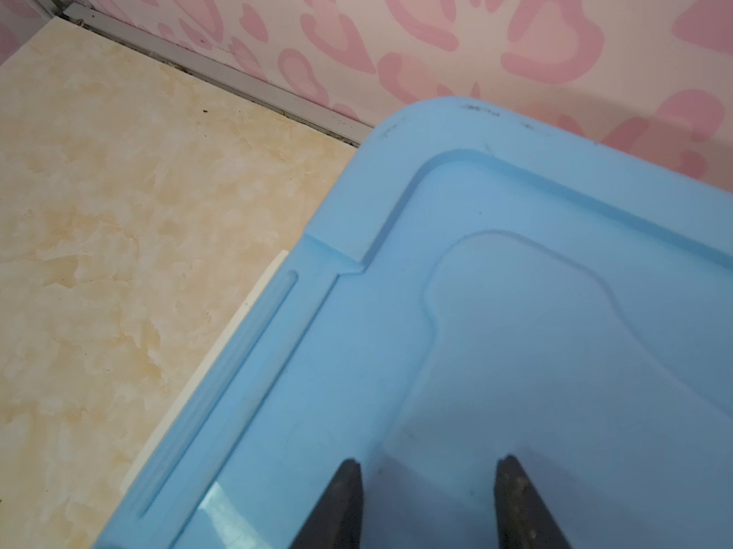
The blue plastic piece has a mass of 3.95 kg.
1. Are the camera and the spot at pixel (x=439, y=334) less than 20 centimeters apart? Answer yes or no.
yes
2. Order the spot at pixel (x=22, y=547) and the spot at pixel (x=348, y=382) by distance to the camera: which is closest?
The spot at pixel (x=348, y=382) is in front.
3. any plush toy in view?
No, none visible.
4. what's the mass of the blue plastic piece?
The blue plastic piece has a mass of 3.95 kg.
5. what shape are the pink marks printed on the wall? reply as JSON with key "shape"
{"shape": "heart"}
6. closer to camera: the lid at (x=646, y=396) or the spot at pixel (x=180, y=135)?
The lid at (x=646, y=396) is closer.
7. depth of the spot at pixel (x=265, y=107)
A rough figure will do.
About 40 centimeters from the camera.
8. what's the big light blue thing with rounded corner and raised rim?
It looks like a plastic storage bin lid.
